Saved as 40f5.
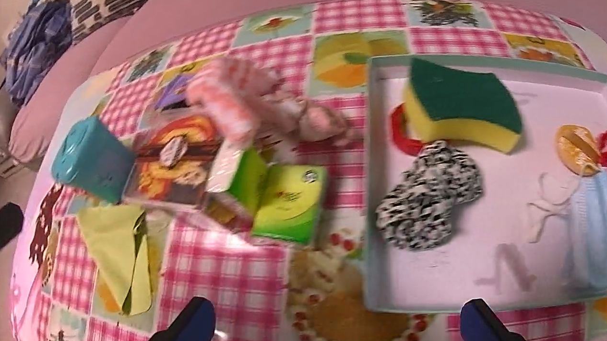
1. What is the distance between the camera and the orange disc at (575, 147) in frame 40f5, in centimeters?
19.1
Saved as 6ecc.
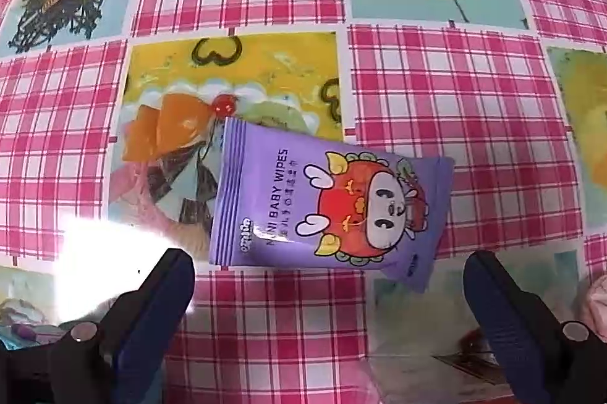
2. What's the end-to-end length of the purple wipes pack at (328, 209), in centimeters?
9.9
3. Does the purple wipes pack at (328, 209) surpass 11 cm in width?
no
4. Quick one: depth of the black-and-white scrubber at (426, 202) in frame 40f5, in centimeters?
18.7
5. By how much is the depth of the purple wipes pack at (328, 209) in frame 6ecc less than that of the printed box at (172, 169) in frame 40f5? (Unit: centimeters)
6.0
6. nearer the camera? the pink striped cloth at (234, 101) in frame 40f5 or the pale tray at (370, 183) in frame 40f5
pink striped cloth
